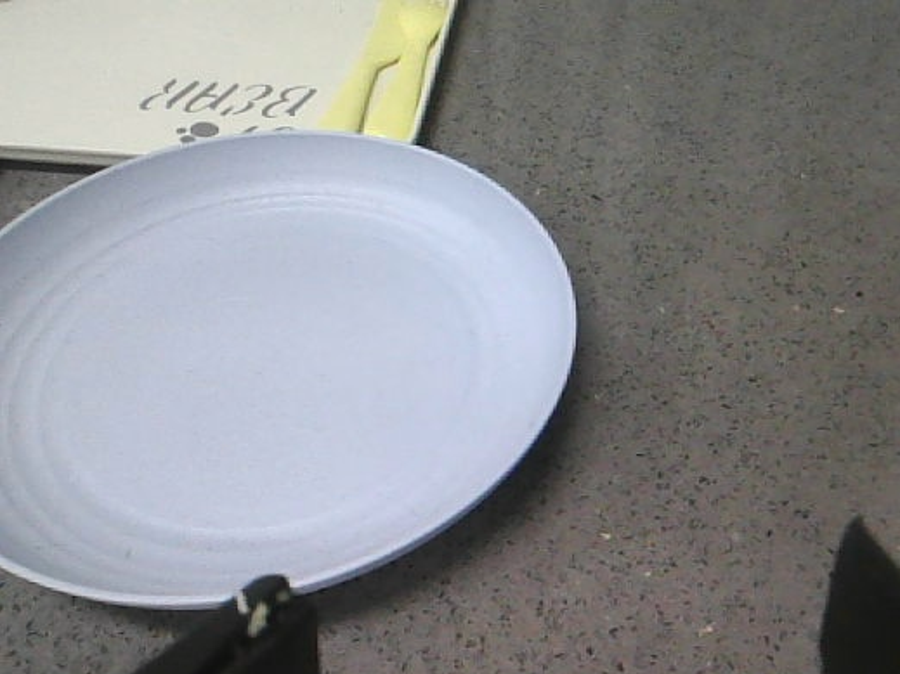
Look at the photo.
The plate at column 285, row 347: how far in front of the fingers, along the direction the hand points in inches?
8.6in ahead.

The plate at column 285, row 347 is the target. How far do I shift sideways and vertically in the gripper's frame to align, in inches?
You'd move 4.2in to the left and 1.1in down.

